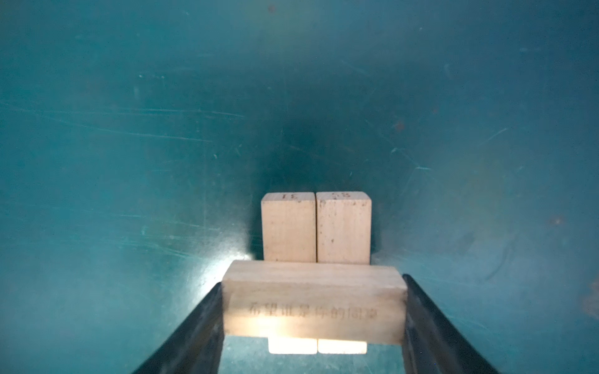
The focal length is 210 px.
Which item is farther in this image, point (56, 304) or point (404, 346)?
point (56, 304)

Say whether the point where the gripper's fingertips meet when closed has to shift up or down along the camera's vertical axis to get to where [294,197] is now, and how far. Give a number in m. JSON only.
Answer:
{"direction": "up", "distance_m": 0.039}

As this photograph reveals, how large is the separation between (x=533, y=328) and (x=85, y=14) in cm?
27.4

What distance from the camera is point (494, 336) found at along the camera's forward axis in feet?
0.39

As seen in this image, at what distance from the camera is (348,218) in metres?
0.10

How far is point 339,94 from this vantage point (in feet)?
0.33

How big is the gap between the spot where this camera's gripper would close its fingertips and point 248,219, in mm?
41

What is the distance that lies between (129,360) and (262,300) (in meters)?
0.11

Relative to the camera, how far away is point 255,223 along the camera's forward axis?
0.361 ft

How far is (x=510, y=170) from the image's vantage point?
0.10 meters

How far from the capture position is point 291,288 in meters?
0.09

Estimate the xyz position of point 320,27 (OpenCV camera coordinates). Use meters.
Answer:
(0.009, -0.062, 0.095)

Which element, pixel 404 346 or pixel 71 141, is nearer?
pixel 404 346

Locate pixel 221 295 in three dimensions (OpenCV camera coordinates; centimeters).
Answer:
(-3.3, 4.8, 8.8)

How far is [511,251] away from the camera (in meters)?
0.11

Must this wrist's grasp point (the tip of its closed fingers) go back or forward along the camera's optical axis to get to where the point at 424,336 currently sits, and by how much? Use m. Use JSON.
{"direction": "back", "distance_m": 0.024}

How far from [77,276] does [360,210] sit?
157 mm

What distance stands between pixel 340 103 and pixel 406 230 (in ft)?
0.23

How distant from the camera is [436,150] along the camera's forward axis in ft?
0.34

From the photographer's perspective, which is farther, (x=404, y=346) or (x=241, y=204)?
(x=241, y=204)

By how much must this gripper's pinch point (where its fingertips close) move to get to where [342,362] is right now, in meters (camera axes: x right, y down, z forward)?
(0.025, 0.054, 0.028)

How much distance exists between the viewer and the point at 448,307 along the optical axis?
0.12 m

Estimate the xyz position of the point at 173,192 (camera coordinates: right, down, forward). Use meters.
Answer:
(-0.066, 0.010, 0.108)

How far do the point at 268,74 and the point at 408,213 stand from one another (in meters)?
0.10

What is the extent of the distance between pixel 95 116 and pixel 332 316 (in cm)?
14.0
